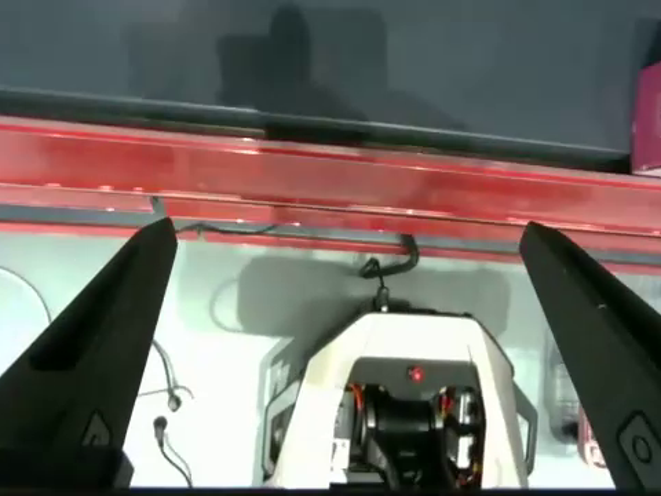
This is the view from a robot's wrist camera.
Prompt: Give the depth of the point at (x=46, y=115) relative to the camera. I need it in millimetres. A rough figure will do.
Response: 159

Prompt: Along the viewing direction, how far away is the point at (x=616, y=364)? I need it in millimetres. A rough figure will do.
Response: 84

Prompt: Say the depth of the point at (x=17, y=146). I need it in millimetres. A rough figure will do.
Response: 156

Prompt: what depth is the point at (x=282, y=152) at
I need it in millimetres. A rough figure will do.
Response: 164

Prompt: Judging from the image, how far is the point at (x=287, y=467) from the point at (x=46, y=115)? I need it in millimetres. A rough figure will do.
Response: 826

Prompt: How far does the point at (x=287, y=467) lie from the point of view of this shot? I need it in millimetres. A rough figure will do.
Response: 841

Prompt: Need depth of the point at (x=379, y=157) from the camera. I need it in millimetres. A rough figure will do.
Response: 170

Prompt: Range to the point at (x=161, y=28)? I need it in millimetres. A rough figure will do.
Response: 157

